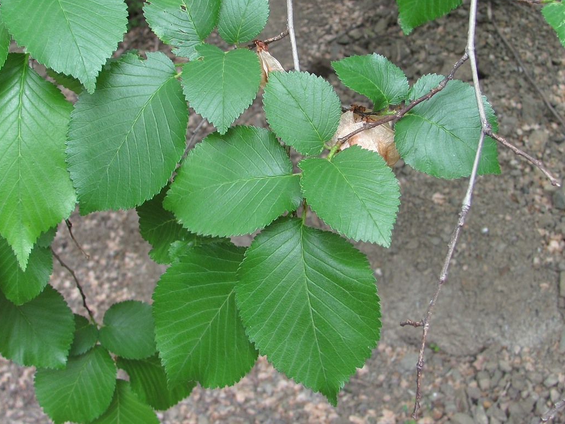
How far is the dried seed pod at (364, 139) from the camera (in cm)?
37.2
